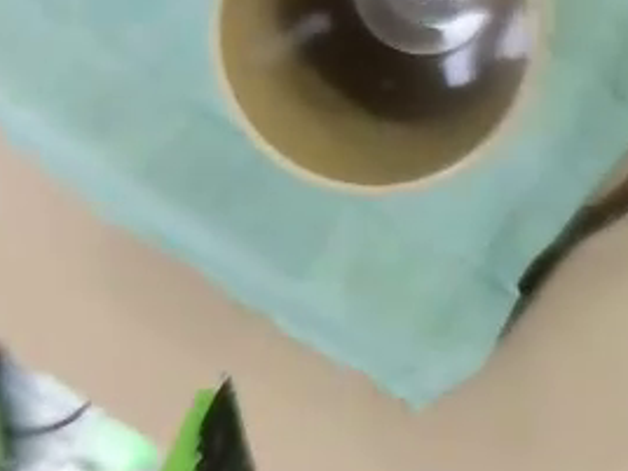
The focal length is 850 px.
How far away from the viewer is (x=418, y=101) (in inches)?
11.83

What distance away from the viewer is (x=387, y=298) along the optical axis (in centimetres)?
40.3

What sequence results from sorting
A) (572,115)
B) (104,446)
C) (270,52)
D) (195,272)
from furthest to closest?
(104,446)
(195,272)
(572,115)
(270,52)

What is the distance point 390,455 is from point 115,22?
0.271 m

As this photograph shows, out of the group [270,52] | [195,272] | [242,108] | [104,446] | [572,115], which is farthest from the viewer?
[104,446]

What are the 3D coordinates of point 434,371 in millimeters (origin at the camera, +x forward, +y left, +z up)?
(417, -59, -68)

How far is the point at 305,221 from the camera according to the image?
40.3cm

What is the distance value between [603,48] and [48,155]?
282 mm

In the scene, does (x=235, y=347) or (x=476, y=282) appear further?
(x=235, y=347)

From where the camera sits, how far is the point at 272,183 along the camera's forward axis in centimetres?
40.2

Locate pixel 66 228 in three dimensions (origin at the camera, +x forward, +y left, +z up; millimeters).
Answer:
(451, 135, 2)

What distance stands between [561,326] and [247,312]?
16.2 cm

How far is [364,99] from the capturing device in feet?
0.969

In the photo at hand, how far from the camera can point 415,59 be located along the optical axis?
1.100 ft

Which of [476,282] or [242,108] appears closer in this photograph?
[242,108]

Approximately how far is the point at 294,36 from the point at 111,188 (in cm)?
18.0

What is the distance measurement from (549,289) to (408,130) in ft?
0.535

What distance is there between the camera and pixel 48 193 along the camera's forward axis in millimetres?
446

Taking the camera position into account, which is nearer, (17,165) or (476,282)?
(476,282)

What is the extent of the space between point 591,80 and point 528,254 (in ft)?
0.277

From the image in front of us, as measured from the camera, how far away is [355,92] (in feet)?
0.974

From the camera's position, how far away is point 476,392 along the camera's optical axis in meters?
0.436

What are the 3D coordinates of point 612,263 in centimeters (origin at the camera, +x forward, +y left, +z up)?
(39.2, -14.3, -1.5)
